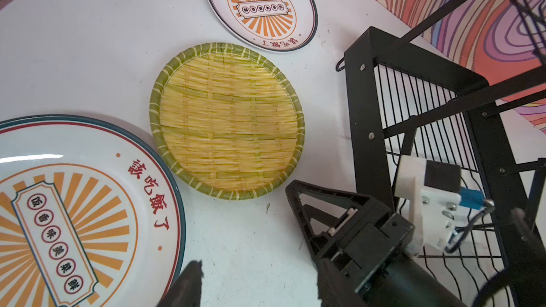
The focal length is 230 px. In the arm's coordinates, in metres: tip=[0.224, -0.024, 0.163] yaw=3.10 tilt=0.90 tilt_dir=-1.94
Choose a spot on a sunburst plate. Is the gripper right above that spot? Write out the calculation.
Sunburst plate: at (33, 237)
Going straight down, the gripper lands at: (197, 254)
Gap right in the image ~ -0.131 m
Gap up in the image ~ 0.015 m
Image right, in the arm's axes = (cos(yaw), sin(yaw)) = (cos(3.10), sin(3.10)) = (-0.999, 0.042)
Image up, in the arm's axes = (-sin(yaw), cos(yaw)) = (-0.042, -0.999)
Move = gap right * image right + gap up * image up = -0.131 * (-0.999, 0.042) + 0.015 * (-0.042, -0.999) = (0.130, -0.020) m
New position = tip + move = (0.224, -0.024) + (0.130, -0.020) = (0.354, -0.044) m
Length of the move = sqrt(0.130**2 + (-0.020)**2) = 0.132 m
Lined up (within 0.02 m)? 0.132 >= 0.02, so no
